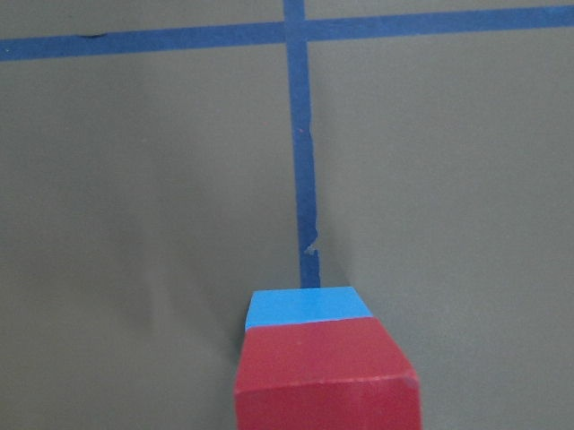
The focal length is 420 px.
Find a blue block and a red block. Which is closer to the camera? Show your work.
Blue block: pixel (273, 311), depth ≈ 17.3 cm
Red block: pixel (329, 375), depth ≈ 11.7 cm
Comparison: 11.7 < 17.3
Answer: red block
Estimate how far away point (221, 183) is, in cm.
20.3
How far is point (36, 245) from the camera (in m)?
0.203
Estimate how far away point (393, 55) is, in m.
0.200
